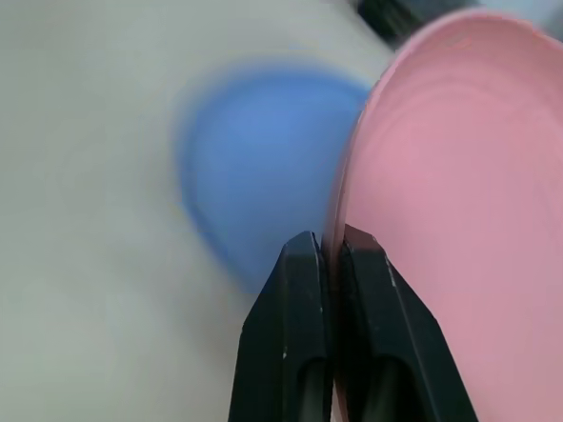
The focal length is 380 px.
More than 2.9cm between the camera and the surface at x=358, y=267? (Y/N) Y
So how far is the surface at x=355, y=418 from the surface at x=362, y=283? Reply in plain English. The distance is about 2.4cm.
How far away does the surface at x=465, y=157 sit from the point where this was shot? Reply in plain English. I'd say 15.2cm.
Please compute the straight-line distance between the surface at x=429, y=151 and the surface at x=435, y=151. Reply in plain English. They're about 0.4cm apart.
